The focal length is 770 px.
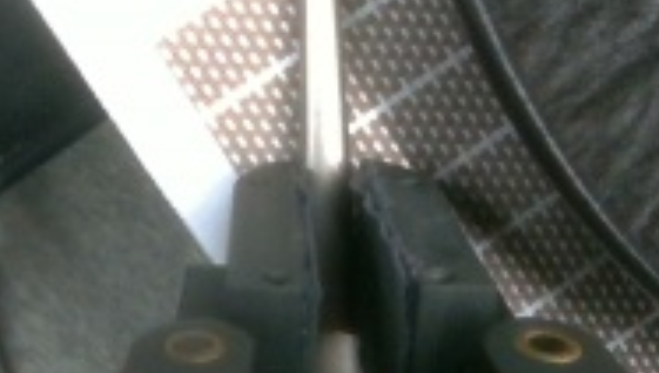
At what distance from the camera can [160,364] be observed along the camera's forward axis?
66mm

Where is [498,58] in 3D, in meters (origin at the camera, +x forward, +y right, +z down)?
(0.086, 0.018, -0.014)

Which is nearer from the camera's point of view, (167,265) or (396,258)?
(396,258)

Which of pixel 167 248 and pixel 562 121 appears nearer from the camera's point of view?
pixel 562 121

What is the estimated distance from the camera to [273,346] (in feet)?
0.243

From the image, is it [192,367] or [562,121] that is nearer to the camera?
[192,367]

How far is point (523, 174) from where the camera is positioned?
0.376 ft

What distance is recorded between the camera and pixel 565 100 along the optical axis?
9.2 centimetres

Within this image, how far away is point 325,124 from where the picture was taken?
0.104 meters

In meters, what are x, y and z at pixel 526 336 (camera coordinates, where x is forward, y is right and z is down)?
(0.073, 0.018, 0.014)

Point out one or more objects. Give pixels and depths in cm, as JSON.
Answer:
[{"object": "thin metal utensil handle", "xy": [318, 65], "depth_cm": 10.5}]

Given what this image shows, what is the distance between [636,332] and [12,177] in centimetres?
19.9

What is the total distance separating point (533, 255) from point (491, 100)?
0.96 inches

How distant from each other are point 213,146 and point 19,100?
16.4cm

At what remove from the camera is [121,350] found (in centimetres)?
71.0

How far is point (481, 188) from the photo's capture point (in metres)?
0.114

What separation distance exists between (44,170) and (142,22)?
0.611 m

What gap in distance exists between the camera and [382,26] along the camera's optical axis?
0.352ft
